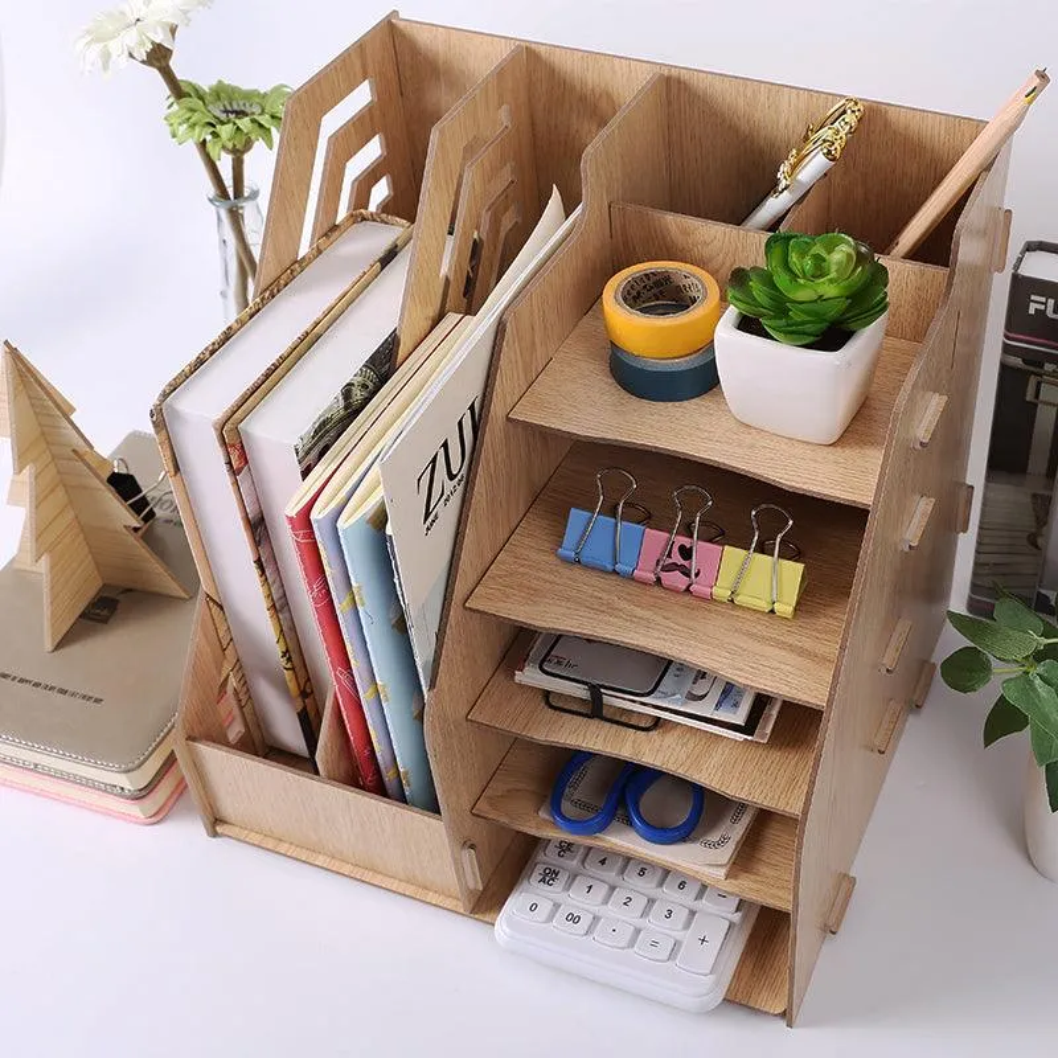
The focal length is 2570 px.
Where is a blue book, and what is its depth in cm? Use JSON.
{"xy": [386, 636], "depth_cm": 93.7}
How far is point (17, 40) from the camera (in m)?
1.256
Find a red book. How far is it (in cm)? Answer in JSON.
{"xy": [335, 648], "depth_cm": 95.5}
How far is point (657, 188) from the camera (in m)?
1.013
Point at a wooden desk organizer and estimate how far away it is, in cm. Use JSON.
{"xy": [583, 422], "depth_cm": 91.7}
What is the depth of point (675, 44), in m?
1.092
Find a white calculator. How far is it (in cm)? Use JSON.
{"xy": [626, 923], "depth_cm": 98.5}
